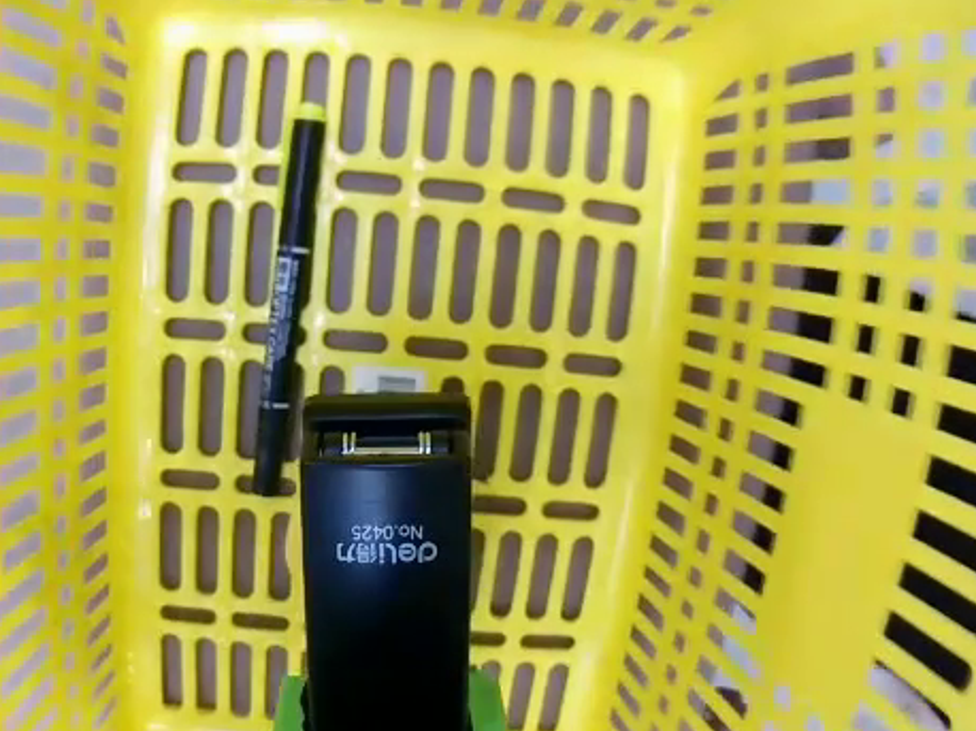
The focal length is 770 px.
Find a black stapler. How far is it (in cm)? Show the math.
Position in the image: (382, 676)
Opposite edges: (305, 681), (466, 680)
Apparent size = √((466 - 305)² + (681 - 680)²) = 161 px
True size ≈ 2.5 cm
Distance from the camera = focal length × true size / apparent size = 770 × 2.5 / 161 = 12.0 cm
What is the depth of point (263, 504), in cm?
27.3
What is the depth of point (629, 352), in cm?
25.9
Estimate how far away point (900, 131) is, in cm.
13.8
